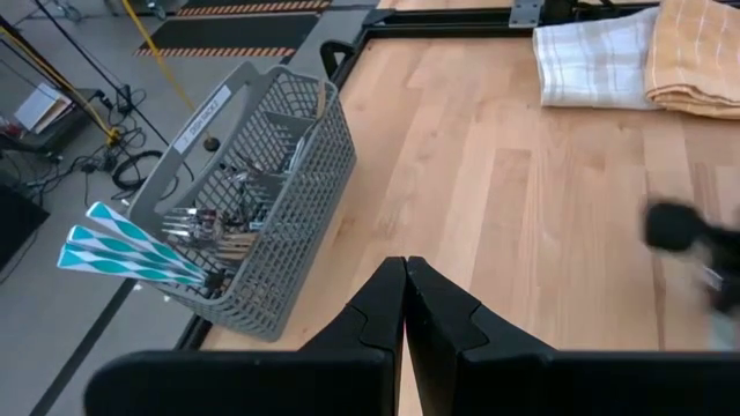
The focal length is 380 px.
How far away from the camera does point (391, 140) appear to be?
1.999 feet

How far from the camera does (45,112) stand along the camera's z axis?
2279 mm

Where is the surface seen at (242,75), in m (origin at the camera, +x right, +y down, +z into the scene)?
(-0.157, -0.163, 0.448)

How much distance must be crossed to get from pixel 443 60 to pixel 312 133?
0.370 m

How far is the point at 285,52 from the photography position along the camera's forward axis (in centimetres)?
247.5

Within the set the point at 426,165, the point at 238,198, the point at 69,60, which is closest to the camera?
the point at 238,198

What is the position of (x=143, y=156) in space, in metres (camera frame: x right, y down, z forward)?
(-1.310, -0.315, 2.126)

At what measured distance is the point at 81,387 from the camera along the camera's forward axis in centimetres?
138.2

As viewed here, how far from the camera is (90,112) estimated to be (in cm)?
234.2

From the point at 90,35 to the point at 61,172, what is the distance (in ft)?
6.180

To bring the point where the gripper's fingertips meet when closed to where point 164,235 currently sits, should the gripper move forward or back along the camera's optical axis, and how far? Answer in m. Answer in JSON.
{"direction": "forward", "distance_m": 0.235}

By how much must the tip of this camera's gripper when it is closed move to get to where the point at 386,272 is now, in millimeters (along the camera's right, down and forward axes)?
(-7, -4, -15)

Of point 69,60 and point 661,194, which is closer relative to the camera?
point 661,194

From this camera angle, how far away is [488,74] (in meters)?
0.657

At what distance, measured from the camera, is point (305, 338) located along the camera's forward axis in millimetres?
442

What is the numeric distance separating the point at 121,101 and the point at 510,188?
288.0cm

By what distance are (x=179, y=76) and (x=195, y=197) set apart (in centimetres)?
267.3

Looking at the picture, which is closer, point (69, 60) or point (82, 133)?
point (82, 133)

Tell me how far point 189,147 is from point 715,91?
66.7 cm

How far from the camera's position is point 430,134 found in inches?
23.64

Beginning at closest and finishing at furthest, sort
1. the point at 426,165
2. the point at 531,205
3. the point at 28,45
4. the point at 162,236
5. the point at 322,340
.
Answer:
the point at 322,340 → the point at 162,236 → the point at 531,205 → the point at 426,165 → the point at 28,45

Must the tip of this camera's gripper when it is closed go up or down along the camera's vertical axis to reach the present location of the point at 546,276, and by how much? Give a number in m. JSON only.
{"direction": "down", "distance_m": 0.056}

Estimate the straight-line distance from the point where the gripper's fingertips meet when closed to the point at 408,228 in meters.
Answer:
0.397

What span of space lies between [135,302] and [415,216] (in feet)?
5.040

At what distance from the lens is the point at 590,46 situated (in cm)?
58.6

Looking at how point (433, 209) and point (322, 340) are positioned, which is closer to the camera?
point (322, 340)

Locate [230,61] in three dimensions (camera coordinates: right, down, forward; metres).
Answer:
(-0.978, -1.031, 2.562)
